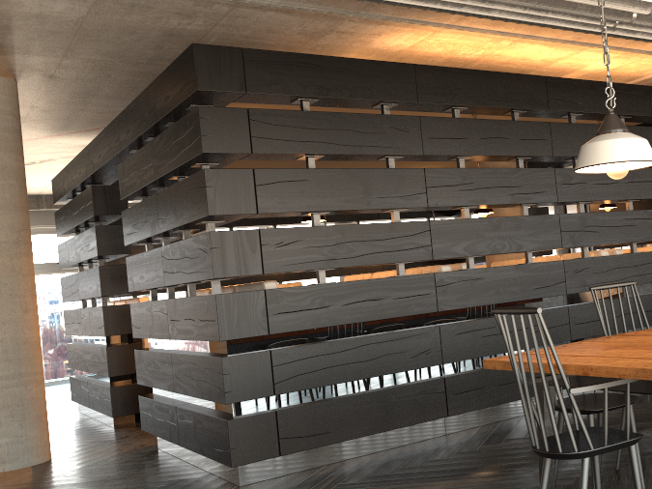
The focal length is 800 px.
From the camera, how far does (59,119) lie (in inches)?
368

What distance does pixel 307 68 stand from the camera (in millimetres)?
5742

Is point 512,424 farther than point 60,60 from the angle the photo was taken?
No

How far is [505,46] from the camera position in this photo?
22.7 ft

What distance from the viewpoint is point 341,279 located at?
1695 cm

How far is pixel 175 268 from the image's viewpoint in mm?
6227

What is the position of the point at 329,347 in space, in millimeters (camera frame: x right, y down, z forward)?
(38, 684, 5639)

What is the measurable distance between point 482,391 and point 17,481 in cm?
337

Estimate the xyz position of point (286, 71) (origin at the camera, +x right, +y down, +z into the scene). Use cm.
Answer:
(-24, -114, 568)

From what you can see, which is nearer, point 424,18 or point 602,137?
point 602,137

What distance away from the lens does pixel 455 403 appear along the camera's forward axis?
596 cm

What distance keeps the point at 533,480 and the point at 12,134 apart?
5286 mm

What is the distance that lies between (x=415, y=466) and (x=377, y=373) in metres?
0.81

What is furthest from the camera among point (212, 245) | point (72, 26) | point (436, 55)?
point (436, 55)

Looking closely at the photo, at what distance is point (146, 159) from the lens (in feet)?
22.2

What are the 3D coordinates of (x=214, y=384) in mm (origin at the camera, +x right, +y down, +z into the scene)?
(-646, 877, 5554)

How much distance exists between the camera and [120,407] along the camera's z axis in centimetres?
875

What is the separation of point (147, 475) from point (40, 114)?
427 centimetres

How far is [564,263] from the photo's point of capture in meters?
6.44

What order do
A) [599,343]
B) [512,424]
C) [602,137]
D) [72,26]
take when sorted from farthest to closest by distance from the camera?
[72,26], [512,424], [599,343], [602,137]

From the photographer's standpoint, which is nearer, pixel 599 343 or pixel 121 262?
pixel 599 343

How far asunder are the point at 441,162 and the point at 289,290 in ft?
19.6

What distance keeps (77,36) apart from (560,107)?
3.54 metres
